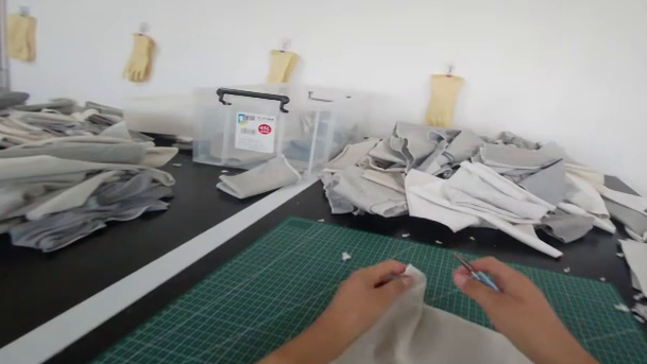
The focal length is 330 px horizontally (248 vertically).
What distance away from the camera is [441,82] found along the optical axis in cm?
119.3

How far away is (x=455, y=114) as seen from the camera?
4.033 ft

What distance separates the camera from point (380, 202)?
71.9cm

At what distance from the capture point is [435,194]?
745mm

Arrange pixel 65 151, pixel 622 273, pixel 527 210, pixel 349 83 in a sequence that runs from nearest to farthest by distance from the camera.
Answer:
1. pixel 622 273
2. pixel 527 210
3. pixel 65 151
4. pixel 349 83

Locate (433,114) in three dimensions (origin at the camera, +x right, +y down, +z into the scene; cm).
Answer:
(43.8, -35.2, 127.1)

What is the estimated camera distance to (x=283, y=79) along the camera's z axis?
5.043 ft

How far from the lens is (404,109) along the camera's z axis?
1354 millimetres

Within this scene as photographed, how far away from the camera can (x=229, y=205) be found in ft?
3.134

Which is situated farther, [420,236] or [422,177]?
[422,177]

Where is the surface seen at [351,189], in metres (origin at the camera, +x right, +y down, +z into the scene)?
(0.062, 0.023, 0.764)

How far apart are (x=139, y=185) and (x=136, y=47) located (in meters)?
1.642

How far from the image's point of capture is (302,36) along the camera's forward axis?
1400mm

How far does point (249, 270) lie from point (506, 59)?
1.129 meters

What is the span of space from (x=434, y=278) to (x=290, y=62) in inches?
52.99

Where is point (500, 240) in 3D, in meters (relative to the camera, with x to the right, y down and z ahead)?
(0.363, 0.170, 0.684)

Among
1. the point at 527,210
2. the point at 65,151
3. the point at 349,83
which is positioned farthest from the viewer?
the point at 349,83

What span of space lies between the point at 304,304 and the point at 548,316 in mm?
317

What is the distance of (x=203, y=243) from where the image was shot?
69.6 cm

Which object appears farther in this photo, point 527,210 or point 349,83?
point 349,83

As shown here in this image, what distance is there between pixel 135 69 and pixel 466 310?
7.424 feet

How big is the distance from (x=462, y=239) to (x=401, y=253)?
0.461 feet
